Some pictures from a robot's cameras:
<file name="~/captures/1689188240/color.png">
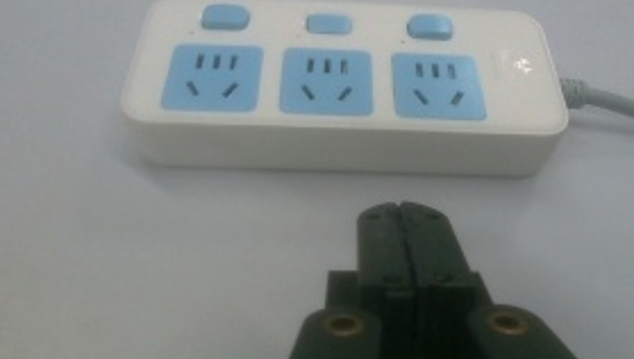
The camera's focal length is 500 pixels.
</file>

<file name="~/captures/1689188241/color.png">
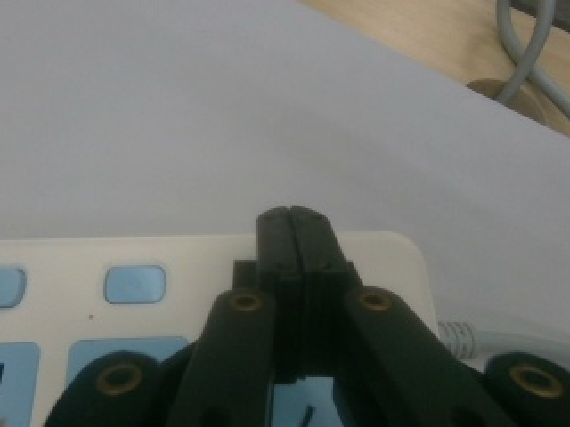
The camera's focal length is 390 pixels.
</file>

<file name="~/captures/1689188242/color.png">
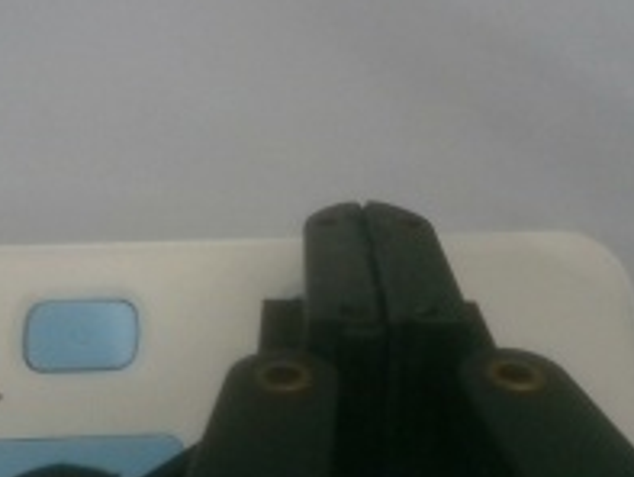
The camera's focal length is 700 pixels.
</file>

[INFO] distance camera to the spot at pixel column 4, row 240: 0.146 m
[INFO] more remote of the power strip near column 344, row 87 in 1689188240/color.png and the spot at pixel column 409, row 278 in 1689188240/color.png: The power strip near column 344, row 87 in 1689188240/color.png
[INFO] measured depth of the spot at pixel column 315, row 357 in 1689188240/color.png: 0.063 m
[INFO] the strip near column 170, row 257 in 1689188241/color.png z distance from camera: 0.119 m
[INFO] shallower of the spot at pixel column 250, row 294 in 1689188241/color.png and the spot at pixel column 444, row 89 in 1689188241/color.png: The spot at pixel column 250, row 294 in 1689188241/color.png
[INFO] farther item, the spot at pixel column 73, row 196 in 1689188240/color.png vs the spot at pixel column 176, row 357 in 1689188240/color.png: The spot at pixel column 73, row 196 in 1689188240/color.png
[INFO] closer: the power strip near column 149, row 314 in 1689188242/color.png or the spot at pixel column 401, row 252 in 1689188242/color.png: The spot at pixel column 401, row 252 in 1689188242/color.png
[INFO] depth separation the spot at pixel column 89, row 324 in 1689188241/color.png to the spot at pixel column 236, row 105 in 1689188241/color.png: 0.070 m
